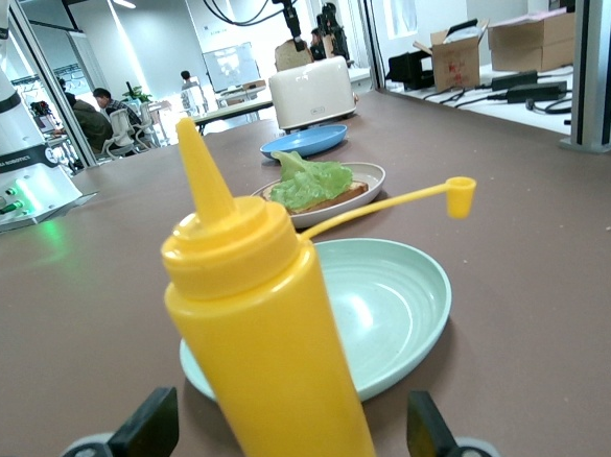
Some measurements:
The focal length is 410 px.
Q1. Which of the lettuce leaf @ (310, 183) and the plate @ (389, 291) is the closer one to the gripper's fingertips?
A1. plate

Q2. I'm trying to figure out which is farther from the gripper's fingertips, the bread @ (358, 187) or the yellow squeeze bottle @ (248, 302). Which is it?
A2. bread

